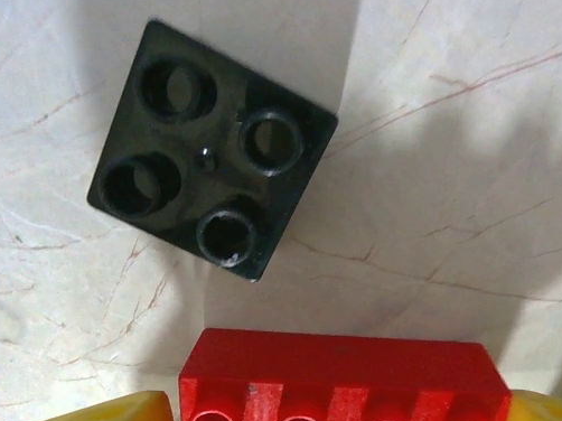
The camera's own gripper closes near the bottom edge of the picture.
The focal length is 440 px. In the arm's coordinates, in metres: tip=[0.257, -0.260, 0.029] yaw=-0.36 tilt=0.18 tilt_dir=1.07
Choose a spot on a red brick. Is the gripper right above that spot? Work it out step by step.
Red brick: at (340, 371)
Where the gripper would land: (332, 415)
Error right in the image ≈ 0.002 m
Error up in the image ≈ 0.012 m
Image right, in the arm's axes = (cos(yaw), sin(yaw)) = (cos(-0.36), sin(-0.36)) = (0.936, -0.352)
Image up, in the arm's axes = (-sin(yaw), cos(yaw)) = (0.352, 0.936)
Move = error right * image right + error up * image up = 0.002 * (0.936, -0.352) + 0.012 * (0.352, 0.936) = (0.006, 0.011) m
Goal = tip + move = (0.257, -0.260) + (0.006, 0.011) = (0.263, -0.249) m
Distance to move = sqrt(0.006^2 + 0.011^2) = 0.013 m
Lined up (within 0.02 m)? 0.013 < 0.02, so yes
